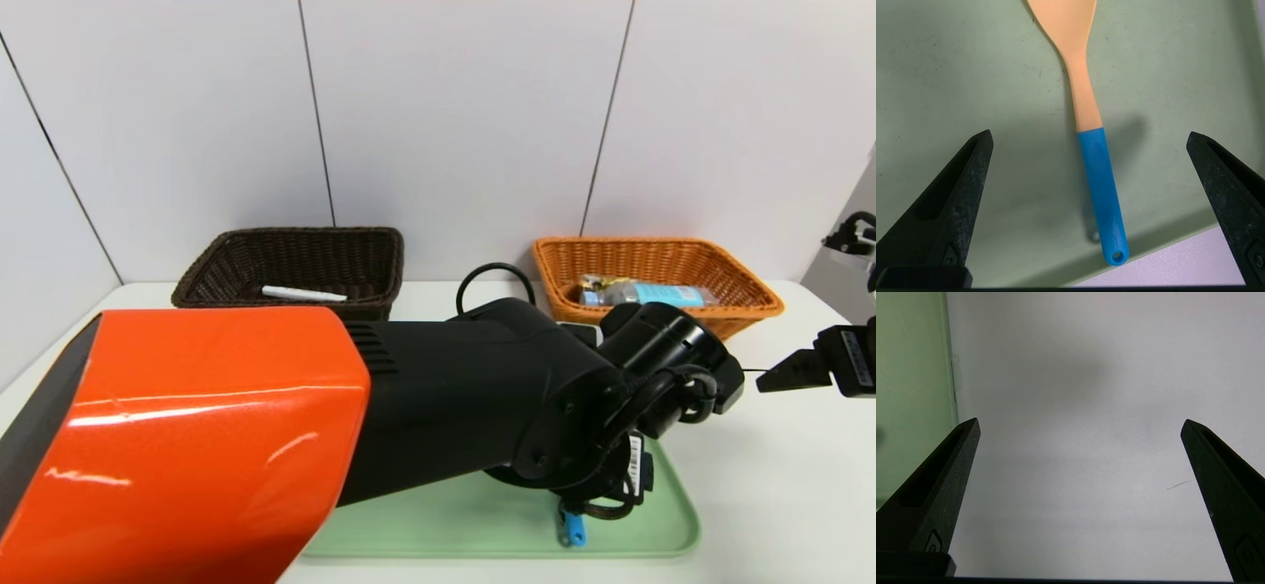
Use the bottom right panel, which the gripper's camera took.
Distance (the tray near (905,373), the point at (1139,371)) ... 20.6 centimeters
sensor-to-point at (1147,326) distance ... 22.0 centimeters
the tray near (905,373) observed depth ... 22.6 centimeters
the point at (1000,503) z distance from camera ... 25.2 centimeters
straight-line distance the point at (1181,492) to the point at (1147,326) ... 15.0 centimeters
